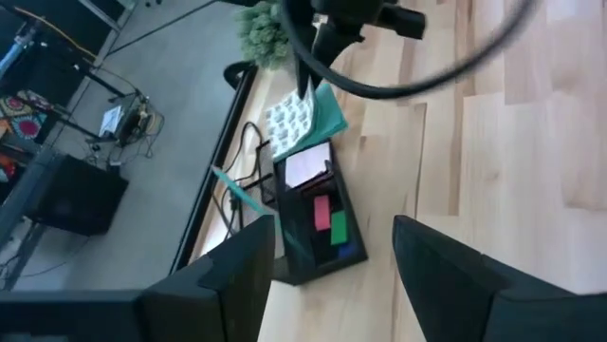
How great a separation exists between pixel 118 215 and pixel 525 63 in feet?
8.98

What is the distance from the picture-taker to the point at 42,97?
348.3 centimetres

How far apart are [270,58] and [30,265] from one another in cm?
347.7

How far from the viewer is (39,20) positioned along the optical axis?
7.305 feet

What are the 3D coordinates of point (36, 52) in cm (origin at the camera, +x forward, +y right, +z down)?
(228.3, -202.6, -91.0)

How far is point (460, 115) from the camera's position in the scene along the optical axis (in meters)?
0.37

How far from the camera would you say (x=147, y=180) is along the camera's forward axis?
94.16 inches

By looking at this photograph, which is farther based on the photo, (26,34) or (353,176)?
(26,34)

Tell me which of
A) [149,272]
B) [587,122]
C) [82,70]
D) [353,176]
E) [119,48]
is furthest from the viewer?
[119,48]

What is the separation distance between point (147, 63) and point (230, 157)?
3.61 m

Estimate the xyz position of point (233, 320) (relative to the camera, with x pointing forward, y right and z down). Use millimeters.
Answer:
(64, -15, 31)

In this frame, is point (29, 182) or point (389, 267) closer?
point (389, 267)

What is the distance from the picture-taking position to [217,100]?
7.808 ft

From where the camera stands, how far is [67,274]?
242.3cm

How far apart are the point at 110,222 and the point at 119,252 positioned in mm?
350

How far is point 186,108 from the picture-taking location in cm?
258.1

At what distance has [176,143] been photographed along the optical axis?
2404 millimetres

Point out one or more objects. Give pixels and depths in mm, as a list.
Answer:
- red eraser [321,210]: 398 mm
- green eraser [337,226]: 376 mm
